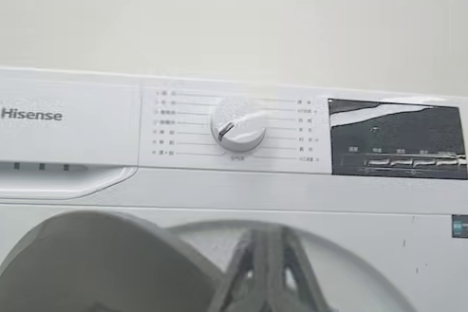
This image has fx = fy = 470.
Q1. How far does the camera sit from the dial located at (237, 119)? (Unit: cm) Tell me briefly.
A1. The camera is separated from the dial located at (237, 119) by 47.0 cm.

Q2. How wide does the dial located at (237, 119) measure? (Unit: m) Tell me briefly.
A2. To fit around the dial located at (237, 119), the fingers should spread 0.058 m.

